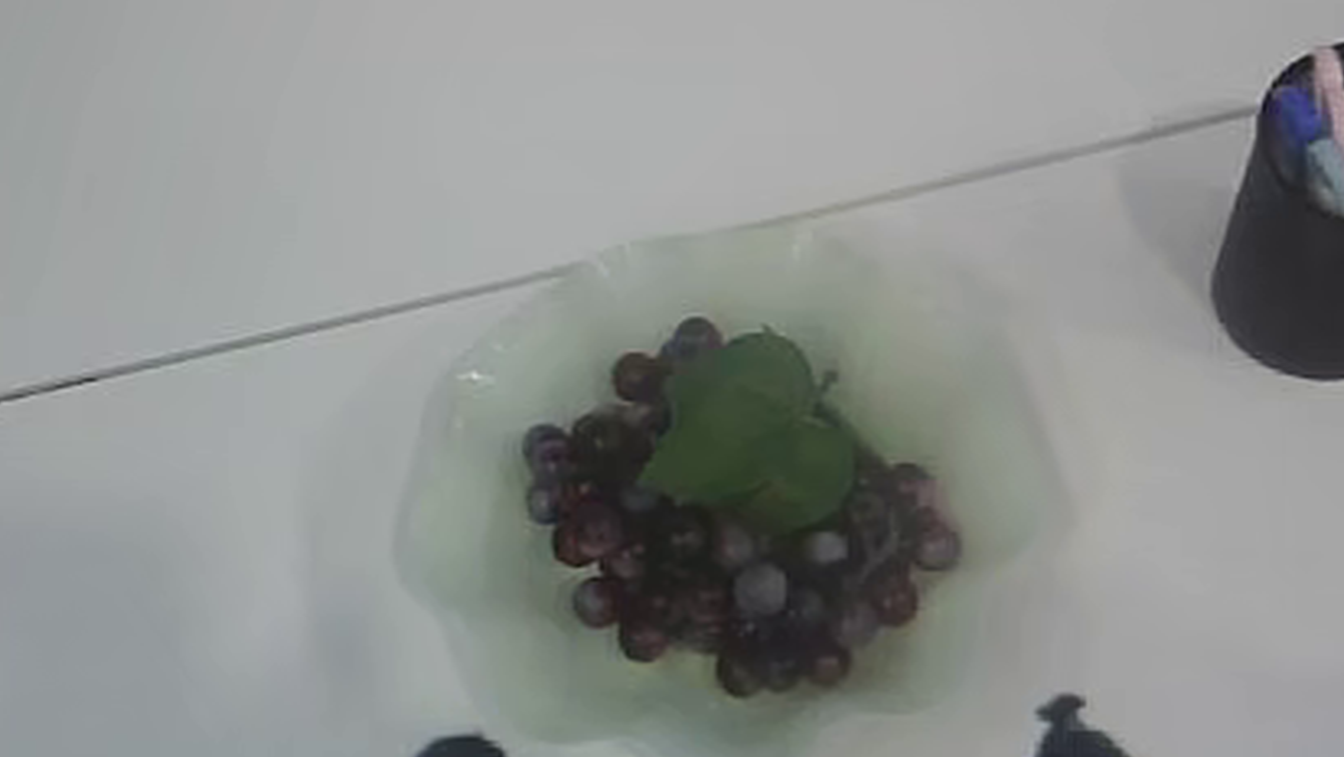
Starting from the middle of the photo, should the arm slide left or right to touch the pen holder @ (1316, 292)?
right
Which half of the picture (left or right) would you mask so that the pen holder @ (1316, 292) stays visible?
left
